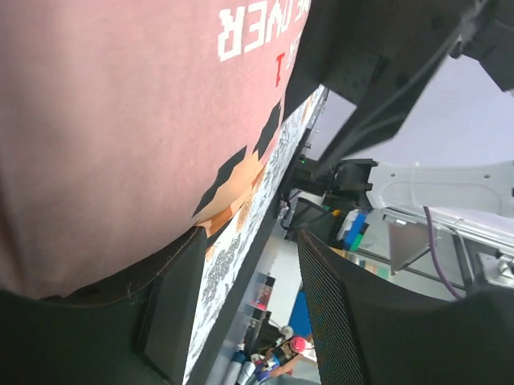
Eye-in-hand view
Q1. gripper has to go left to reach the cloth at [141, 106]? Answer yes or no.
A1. Yes

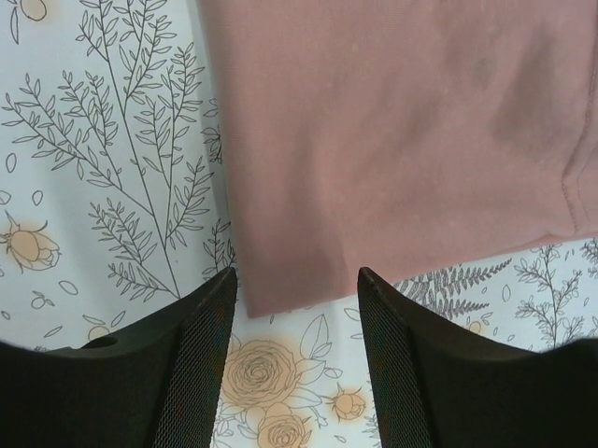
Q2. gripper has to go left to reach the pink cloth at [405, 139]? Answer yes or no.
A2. No

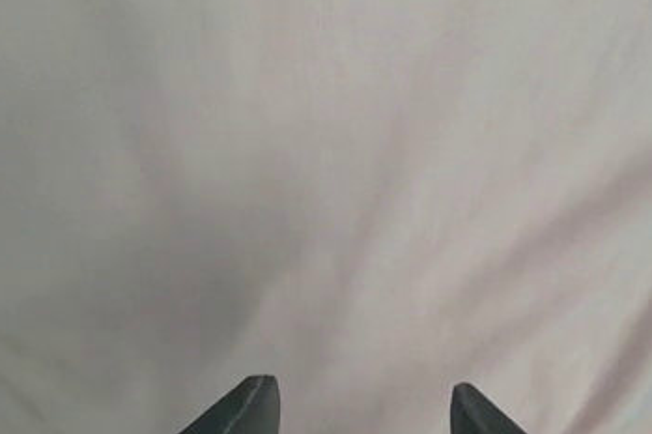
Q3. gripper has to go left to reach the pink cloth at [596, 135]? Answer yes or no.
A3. No

